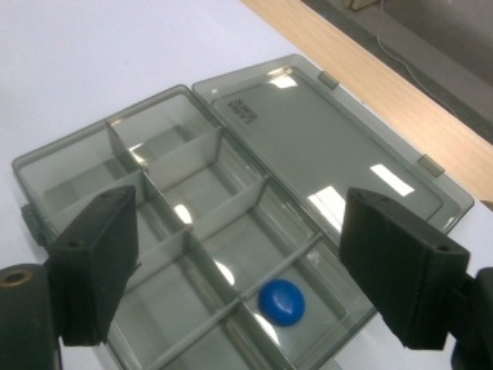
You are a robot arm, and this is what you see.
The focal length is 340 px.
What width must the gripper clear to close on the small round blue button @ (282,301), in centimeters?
2.9
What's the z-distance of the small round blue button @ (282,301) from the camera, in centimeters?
20.6
